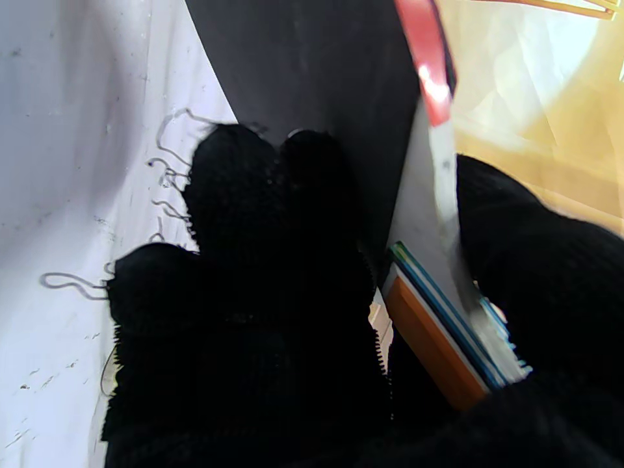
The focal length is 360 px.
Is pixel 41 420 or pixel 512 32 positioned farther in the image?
pixel 512 32

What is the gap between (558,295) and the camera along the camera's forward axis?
0.059m

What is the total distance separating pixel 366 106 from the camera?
78 millimetres

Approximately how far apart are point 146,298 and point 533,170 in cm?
57.2

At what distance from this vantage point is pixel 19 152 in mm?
169

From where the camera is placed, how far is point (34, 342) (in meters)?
0.222

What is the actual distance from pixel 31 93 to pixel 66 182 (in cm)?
4.9

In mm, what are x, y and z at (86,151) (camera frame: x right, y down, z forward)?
(-121, -44, 200)

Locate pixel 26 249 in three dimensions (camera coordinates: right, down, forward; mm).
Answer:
(-146, 8, 193)

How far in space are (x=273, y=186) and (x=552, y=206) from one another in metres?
0.548

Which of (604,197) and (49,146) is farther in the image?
(604,197)

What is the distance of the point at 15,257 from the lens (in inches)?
7.42

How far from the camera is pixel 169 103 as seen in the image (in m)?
0.243

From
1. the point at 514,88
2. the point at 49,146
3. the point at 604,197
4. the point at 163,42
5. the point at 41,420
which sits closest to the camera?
the point at 49,146

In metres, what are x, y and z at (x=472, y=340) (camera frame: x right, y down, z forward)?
(0.036, 0.024, 0.077)

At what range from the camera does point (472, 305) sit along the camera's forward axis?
0.251 feet

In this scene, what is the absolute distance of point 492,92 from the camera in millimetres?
537

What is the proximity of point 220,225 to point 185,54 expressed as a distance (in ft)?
0.677

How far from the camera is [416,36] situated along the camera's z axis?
5.9cm

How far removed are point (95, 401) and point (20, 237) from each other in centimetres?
18.7

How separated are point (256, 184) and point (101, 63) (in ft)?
0.535

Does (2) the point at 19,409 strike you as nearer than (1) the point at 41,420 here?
Yes

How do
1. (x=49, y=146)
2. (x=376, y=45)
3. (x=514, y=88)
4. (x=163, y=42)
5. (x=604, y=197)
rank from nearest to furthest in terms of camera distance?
(x=376, y=45), (x=49, y=146), (x=163, y=42), (x=604, y=197), (x=514, y=88)
